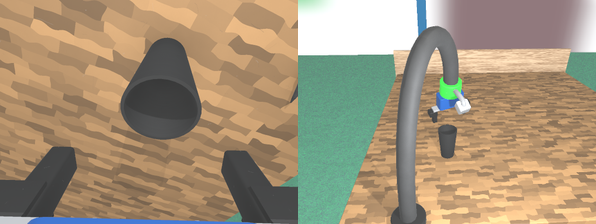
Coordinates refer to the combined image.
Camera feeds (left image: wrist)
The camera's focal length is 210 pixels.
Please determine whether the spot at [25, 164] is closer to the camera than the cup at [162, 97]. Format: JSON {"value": false}
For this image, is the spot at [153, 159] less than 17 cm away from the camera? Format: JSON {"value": false}
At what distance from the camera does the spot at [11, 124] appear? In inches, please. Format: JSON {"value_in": 14}
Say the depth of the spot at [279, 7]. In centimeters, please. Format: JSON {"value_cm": 20}
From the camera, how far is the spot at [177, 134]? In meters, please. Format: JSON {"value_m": 0.18}
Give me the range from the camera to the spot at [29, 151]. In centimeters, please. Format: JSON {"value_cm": 40}
